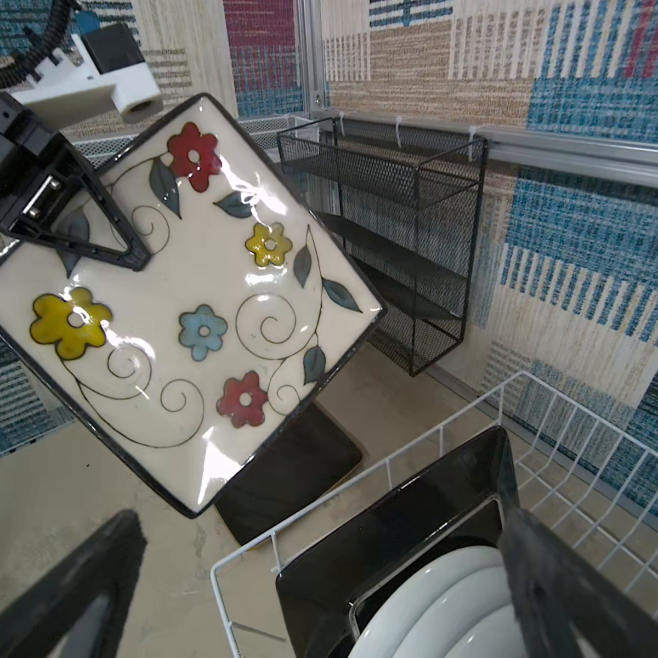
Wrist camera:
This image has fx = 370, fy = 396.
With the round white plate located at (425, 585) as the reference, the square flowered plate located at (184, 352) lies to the left in the picture.
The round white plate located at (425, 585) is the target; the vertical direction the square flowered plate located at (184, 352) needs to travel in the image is down.
